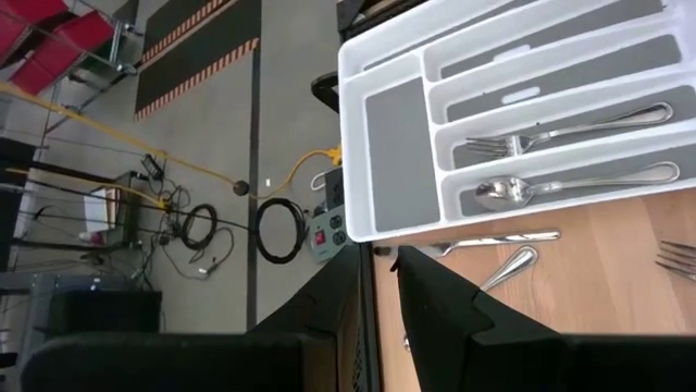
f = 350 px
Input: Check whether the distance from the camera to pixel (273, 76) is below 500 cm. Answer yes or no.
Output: yes
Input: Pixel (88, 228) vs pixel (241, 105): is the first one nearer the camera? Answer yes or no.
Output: no
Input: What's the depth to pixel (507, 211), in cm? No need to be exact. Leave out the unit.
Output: 36
